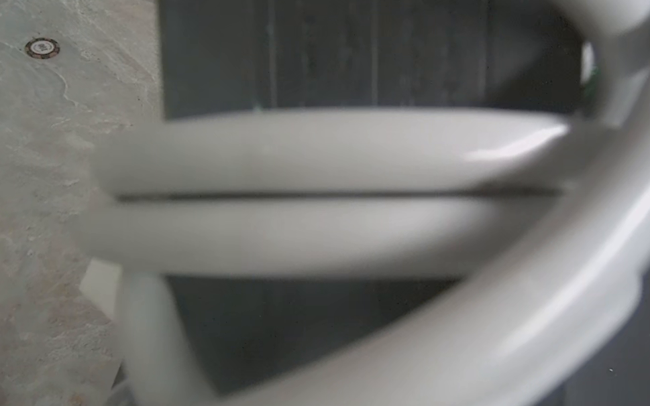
Q1. i need the depth for the spot at pixel x=46, y=53
In millimetres, please.
A1. 650 millimeters.

Q2. Q: distance between the spot at pixel x=68, y=276 and the spot at pixel x=68, y=70, in millimetres?
A2. 295 millimeters.

Q3. If I'm looking through this camera, how far away is the spot at pixel x=48, y=250, in millimetres?
A3. 491 millimeters.

Q4. How far is the spot at pixel x=11, y=175 from me, looking through this camera, in millimetres?
A4. 533 millimeters.

Q5. Report the depth value at the spot at pixel x=68, y=276. In millimetres, please.
A5. 478 millimeters.

